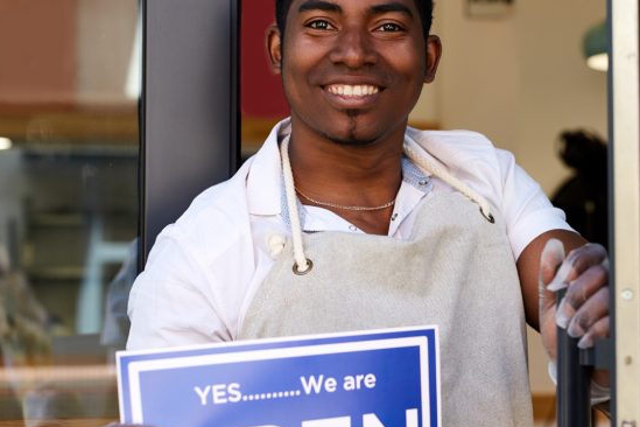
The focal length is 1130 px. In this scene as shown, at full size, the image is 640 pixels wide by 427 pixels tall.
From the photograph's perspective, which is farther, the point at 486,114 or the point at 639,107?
the point at 486,114

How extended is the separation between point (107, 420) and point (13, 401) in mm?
509

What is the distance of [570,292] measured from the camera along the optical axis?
107cm

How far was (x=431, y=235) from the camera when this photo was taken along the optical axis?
1280 millimetres

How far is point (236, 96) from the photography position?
1.40 meters

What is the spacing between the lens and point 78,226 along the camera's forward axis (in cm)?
496

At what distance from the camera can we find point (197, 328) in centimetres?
120

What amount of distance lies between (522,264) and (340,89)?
0.30 metres

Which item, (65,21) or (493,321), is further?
(65,21)

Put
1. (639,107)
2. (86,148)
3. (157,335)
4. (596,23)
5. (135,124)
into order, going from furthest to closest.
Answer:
1. (596,23)
2. (86,148)
3. (135,124)
4. (157,335)
5. (639,107)

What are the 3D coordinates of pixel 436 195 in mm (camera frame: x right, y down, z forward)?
(138, -21, 1331)

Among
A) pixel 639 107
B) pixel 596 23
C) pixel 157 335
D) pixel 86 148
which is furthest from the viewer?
pixel 596 23

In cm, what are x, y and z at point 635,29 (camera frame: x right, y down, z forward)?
(27, -16, 95)

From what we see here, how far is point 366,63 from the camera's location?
1259 mm

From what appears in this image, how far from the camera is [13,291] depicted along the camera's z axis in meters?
5.10

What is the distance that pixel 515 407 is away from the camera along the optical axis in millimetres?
1289

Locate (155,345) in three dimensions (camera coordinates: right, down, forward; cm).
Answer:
(-17, 14, 118)

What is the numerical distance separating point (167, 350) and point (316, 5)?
17.5 inches

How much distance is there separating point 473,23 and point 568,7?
1.64 feet

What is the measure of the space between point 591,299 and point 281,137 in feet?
1.56

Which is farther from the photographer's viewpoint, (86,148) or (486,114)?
(486,114)

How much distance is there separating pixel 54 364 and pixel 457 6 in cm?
364

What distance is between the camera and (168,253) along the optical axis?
122 centimetres
